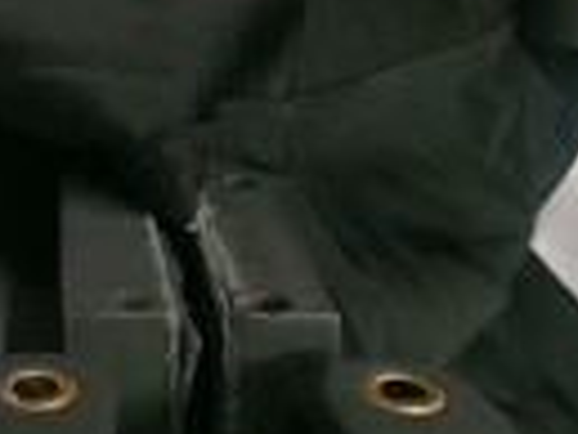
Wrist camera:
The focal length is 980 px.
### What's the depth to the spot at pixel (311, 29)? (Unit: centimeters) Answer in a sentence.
The camera sees the spot at pixel (311, 29) at a depth of 17.1 cm.

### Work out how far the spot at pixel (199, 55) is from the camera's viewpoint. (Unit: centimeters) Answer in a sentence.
The spot at pixel (199, 55) appears at a camera distance of 13.8 cm.

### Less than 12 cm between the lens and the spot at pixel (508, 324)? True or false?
false

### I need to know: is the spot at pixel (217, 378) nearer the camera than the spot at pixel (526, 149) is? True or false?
true

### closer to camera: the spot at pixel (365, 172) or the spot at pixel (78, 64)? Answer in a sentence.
Of the spot at pixel (365, 172) and the spot at pixel (78, 64), nearest the camera position is the spot at pixel (78, 64).

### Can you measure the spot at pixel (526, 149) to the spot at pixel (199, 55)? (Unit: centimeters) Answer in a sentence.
The real-world distance between the spot at pixel (526, 149) and the spot at pixel (199, 55) is approximately 8.9 cm.

